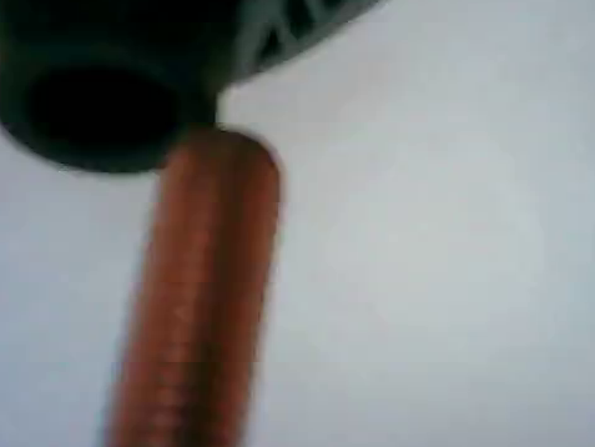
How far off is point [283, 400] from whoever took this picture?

roughly 24.4cm

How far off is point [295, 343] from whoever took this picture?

roughly 25.6cm

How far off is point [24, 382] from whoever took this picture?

roughly 24.1cm

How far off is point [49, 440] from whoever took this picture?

roughly 23.0cm

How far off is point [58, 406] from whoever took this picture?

roughly 23.7cm

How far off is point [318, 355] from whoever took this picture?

roughly 25.4cm

